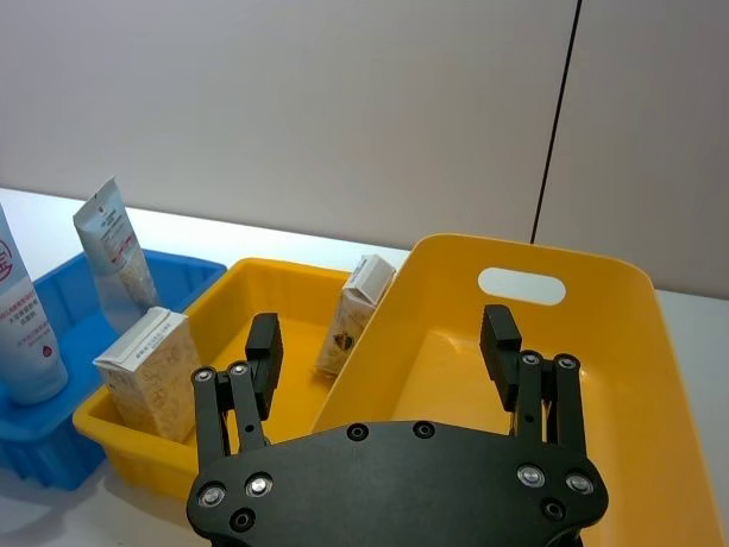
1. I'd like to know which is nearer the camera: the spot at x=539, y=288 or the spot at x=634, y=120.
The spot at x=634, y=120.
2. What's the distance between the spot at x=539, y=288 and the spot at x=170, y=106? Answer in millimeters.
574 millimeters.
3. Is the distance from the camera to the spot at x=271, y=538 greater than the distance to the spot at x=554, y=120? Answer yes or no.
No.
